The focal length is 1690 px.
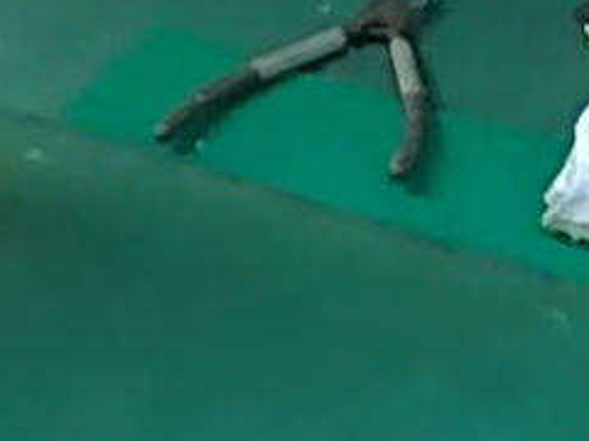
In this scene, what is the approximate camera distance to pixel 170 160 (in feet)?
2.25

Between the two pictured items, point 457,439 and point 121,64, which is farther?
point 121,64

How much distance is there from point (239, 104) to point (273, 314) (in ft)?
0.42

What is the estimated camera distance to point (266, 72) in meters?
0.73

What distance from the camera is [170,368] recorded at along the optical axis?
610mm

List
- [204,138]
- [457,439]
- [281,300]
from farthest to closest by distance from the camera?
[204,138] → [281,300] → [457,439]

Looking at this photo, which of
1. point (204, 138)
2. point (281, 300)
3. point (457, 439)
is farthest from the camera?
point (204, 138)

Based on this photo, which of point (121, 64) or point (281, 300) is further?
point (121, 64)

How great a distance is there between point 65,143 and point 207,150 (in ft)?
0.20

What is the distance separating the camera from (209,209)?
667mm

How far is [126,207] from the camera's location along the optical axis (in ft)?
2.21

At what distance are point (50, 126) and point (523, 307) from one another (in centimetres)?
23.4

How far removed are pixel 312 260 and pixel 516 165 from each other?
90mm

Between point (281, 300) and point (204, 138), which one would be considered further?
point (204, 138)

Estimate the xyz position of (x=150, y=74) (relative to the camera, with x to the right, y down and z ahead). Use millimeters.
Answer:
(-59, -61, 716)

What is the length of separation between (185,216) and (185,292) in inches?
1.56

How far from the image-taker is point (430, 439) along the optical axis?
21.57 inches

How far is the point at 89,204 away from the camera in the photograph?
26.81 inches

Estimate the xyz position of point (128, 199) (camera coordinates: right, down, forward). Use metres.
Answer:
(-0.065, -0.008, 0.676)

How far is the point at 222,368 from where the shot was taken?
605 millimetres

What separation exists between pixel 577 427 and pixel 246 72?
256 mm

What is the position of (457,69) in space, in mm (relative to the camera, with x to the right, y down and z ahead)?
(73, -68, 756)

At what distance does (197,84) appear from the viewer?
725mm
